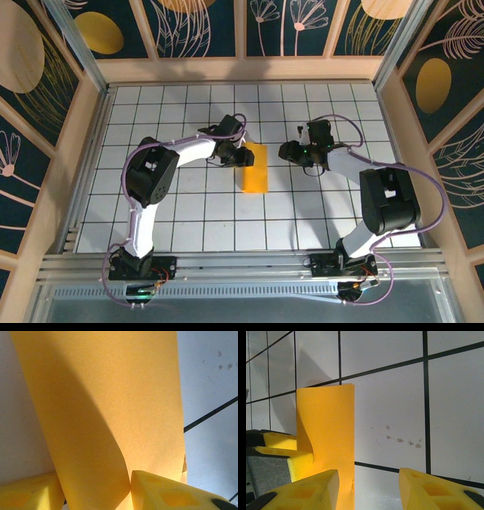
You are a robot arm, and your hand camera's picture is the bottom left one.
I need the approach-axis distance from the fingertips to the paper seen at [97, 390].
Approximately 14 millimeters
